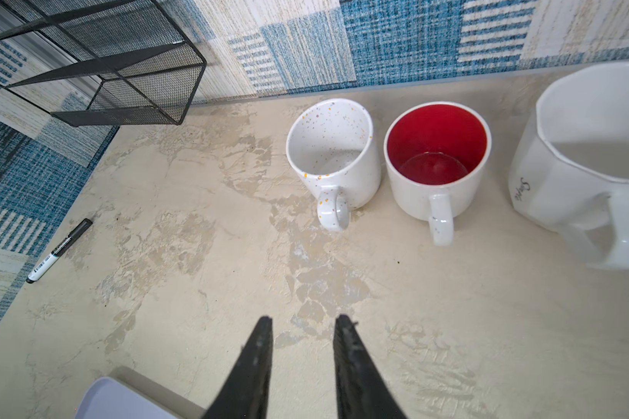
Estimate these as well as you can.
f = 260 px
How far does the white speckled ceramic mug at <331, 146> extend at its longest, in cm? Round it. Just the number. 11
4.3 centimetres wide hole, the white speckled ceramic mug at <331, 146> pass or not No
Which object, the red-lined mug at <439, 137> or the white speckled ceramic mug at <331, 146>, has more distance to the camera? white speckled ceramic mug
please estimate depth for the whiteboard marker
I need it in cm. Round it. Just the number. 50
